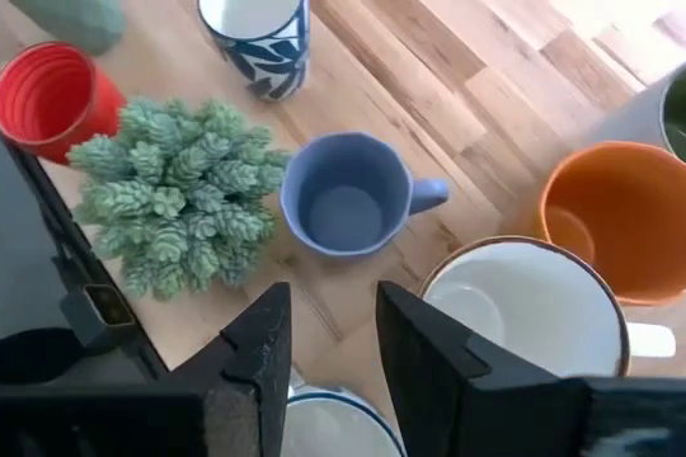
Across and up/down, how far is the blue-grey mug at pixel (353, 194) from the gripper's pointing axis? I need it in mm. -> It's 39 mm right and 47 mm down in the gripper's frame.
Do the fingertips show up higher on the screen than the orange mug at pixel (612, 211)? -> No.
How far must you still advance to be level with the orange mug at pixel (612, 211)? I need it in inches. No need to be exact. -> Roughly 6 in.
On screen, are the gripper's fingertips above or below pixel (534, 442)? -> The gripper's fingertips appear above pixel (534, 442) in the image.
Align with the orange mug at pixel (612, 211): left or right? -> right
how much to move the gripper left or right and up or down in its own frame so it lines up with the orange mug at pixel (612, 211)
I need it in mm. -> To line the gripper up with the orange mug at pixel (612, 211) in its own frame, it should move 197 mm right and 28 mm down.
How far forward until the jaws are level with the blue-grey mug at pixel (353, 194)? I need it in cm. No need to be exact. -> Something like 27 cm.
